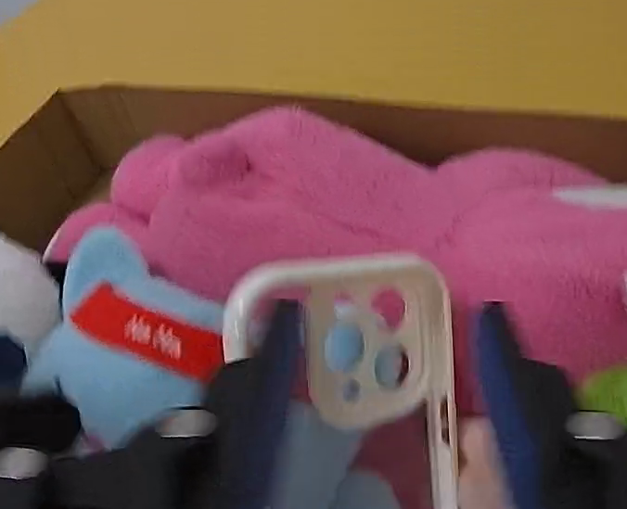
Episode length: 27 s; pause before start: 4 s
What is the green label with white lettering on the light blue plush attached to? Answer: The label with white lettering on the light blue plush is red, not green, and it sits across the front of that plush.
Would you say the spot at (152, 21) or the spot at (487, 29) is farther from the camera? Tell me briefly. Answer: It's the spot at (152, 21).
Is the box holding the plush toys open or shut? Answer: Open
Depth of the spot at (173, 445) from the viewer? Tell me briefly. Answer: 0.083 meters or so.
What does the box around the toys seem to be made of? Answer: It seems to be made of cardboard.
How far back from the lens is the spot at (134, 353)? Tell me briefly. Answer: Depth: 0.165 meters.
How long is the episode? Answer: 27 s
